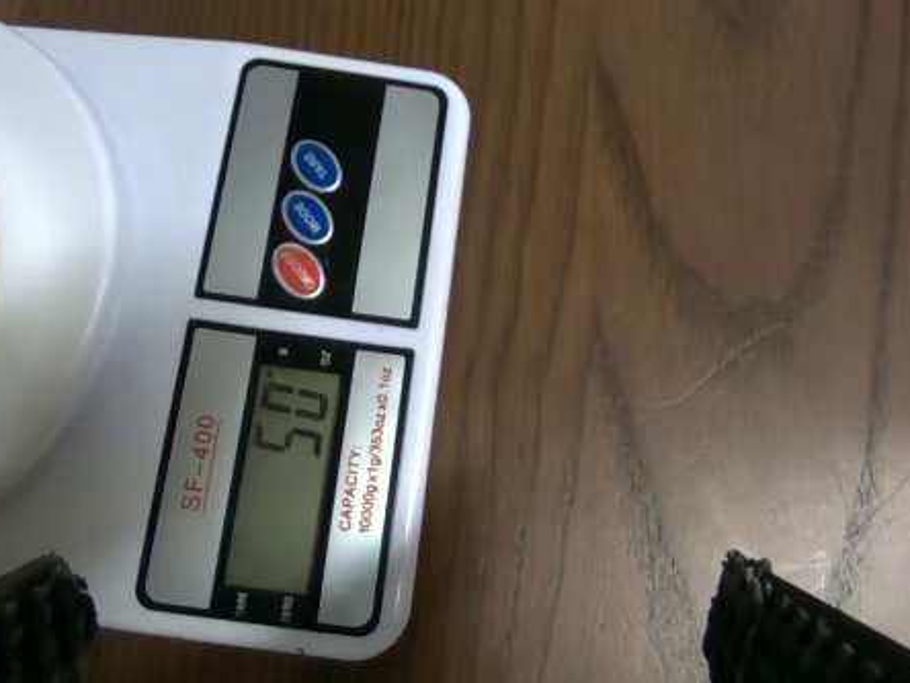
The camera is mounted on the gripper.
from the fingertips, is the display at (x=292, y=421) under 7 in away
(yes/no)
yes
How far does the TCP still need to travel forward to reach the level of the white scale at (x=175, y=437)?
about 2.5 in
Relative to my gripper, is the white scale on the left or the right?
left
